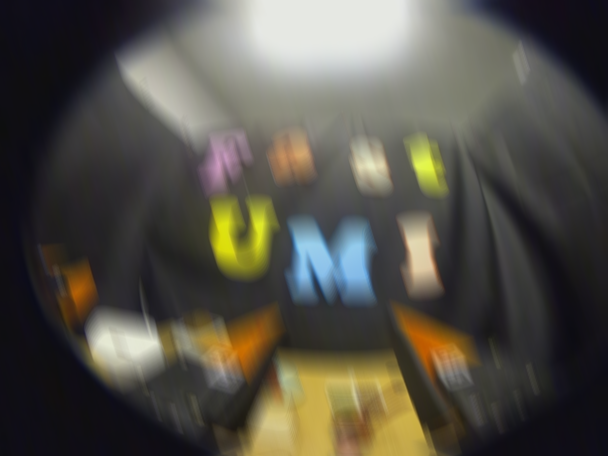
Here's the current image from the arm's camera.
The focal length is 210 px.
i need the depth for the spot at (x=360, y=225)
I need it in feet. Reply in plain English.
The camera sees the spot at (x=360, y=225) at a depth of 2.7 feet.
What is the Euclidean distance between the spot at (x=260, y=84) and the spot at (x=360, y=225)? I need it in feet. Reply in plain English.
In the real scene, the spot at (x=260, y=84) and the spot at (x=360, y=225) are separated by 7.3 feet, point to point.
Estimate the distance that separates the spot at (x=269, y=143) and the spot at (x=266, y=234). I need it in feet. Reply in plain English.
Taking depth into account, the spot at (x=269, y=143) and the spot at (x=266, y=234) are 2.0 feet apart.
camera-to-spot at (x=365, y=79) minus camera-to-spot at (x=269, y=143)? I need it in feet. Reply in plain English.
Subtracting the depth of the spot at (x=269, y=143) from that of the spot at (x=365, y=79) gives 1.3 feet.
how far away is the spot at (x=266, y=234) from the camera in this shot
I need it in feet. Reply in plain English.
The estimated depth of the spot at (x=266, y=234) from the camera is 2.9 feet.
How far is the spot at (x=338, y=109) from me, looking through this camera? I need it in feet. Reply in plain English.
The picture puts the spot at (x=338, y=109) at a depth of 6.6 feet.
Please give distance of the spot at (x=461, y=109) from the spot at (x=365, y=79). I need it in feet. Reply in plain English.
The spot at (x=461, y=109) and the spot at (x=365, y=79) sit about 3.7 feet from each other.
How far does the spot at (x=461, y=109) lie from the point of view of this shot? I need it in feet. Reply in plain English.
The depth of the spot at (x=461, y=109) is 4.4 feet.
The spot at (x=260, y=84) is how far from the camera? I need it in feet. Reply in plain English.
From the look of it, the spot at (x=260, y=84) is 5.7 feet from the camera.
